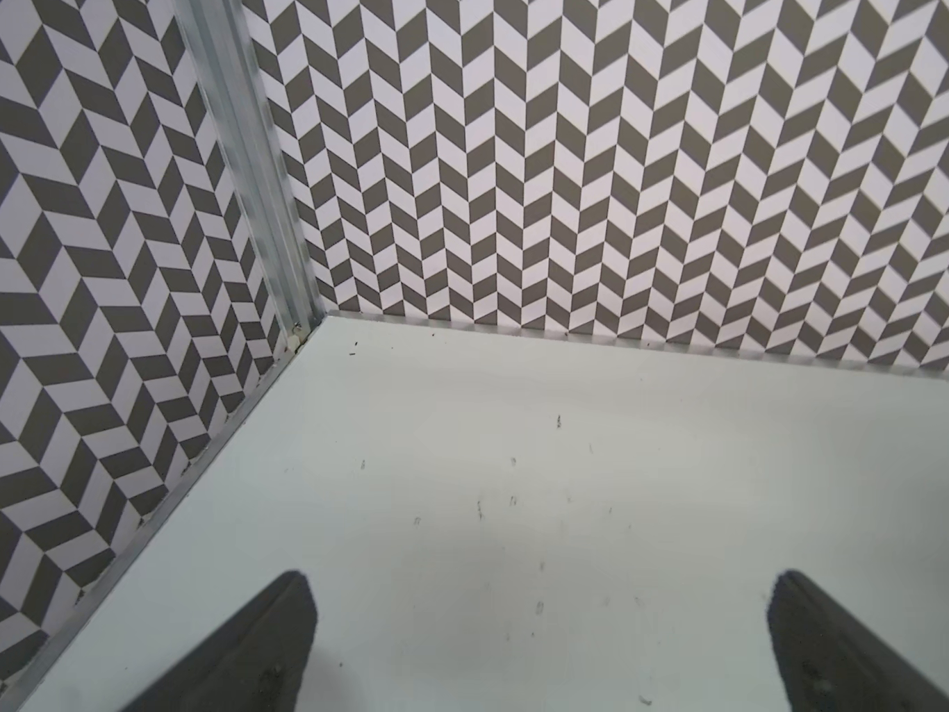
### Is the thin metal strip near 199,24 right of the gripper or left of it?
left

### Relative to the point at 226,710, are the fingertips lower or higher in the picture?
higher

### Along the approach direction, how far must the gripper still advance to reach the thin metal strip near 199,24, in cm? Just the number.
34.0

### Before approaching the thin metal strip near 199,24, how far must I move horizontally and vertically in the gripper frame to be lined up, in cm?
left by 23.3, up by 11.5

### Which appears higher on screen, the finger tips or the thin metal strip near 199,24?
the thin metal strip near 199,24

